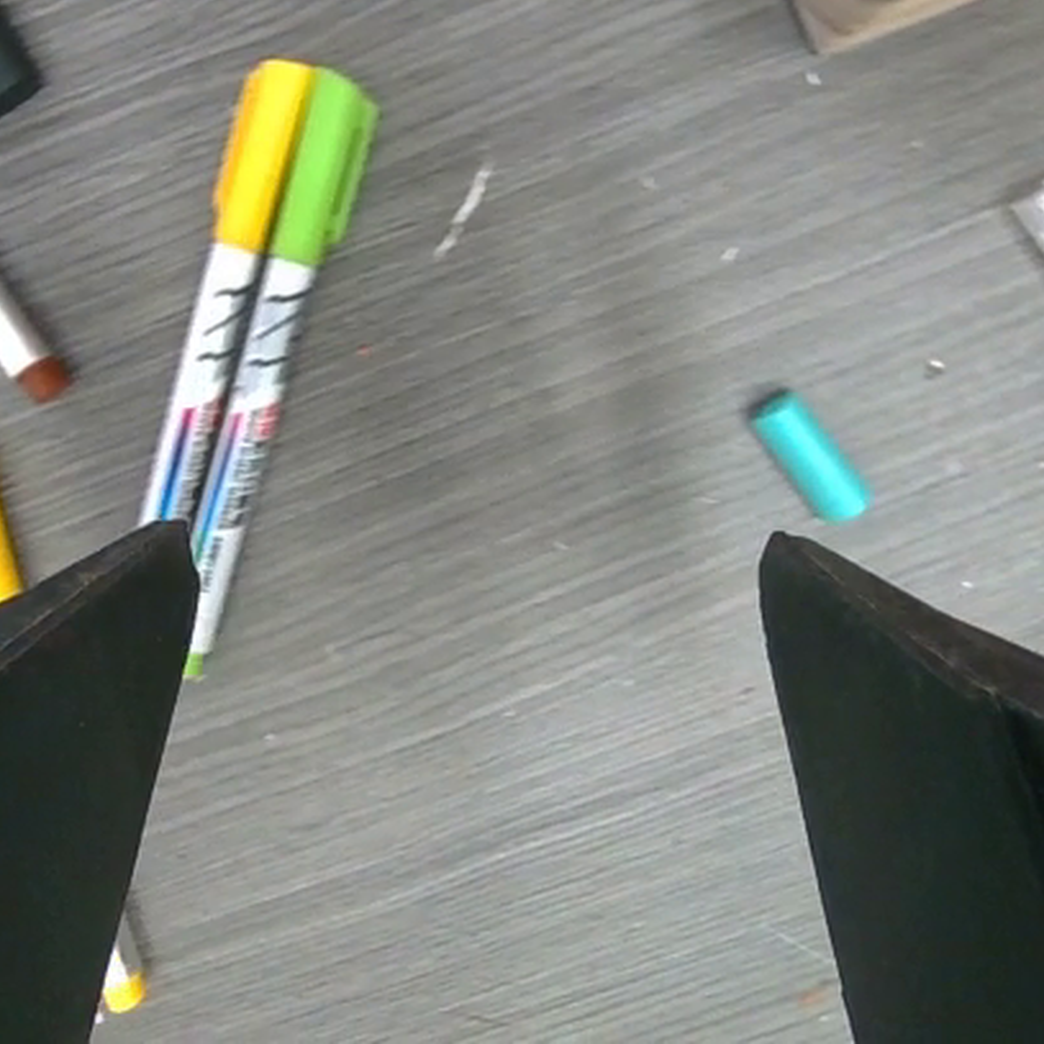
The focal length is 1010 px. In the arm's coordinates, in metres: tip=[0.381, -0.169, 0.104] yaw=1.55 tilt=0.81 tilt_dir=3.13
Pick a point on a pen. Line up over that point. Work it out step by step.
Pen: at (339, 126)
Spot straight below the gripper: (484, 479)
Error right in the image: about -0.032 m
Error up in the image: about 0.077 m
Image right, in the arm's axes = (cos(yaw), sin(yaw)) = (cos(1.55), sin(1.55)) = (0.021, 1.000)
Image up, in the arm's axes = (-sin(yaw), cos(yaw)) = (-1.000, 0.021)
Move = error right * image right + error up * image up = -0.032 * (0.021, 1.000) + 0.077 * (-1.000, 0.021) = (-0.078, -0.030) m
New position = tip + move = (0.381, -0.169) + (-0.078, -0.030) = (0.303, -0.199) m
Length of the move = sqrt((-0.078)^2 + (-0.030)^2) = 0.084 m
Lined up before the move (within 0.02 m)? 0.084 >= 0.02, so no
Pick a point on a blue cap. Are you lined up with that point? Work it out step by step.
Blue cap: at (811, 460)
Spot straight below the gripper: (484, 479)
Error right in the image: about 0.073 m
Error up in the image: about 0.007 m
Image right, in the arm's axes = (cos(yaw), sin(yaw)) = (cos(1.55), sin(1.55)) = (0.021, 1.000)
Image up, in the arm's axes = (-sin(yaw), cos(yaw)) = (-1.000, 0.021)
Move = error right * image right + error up * image up = 0.073 * (0.021, 1.000) + 0.007 * (-1.000, 0.021) = (-0.005, 0.073) m
New position = tip + move = (0.381, -0.169) + (-0.005, 0.073) = (0.376, -0.096) m
Length of the move = sqrt((-0.005)^2 + 0.073^2) = 0.073 m
Lined up (within 0.02 m)? 0.073 >= 0.02, so no
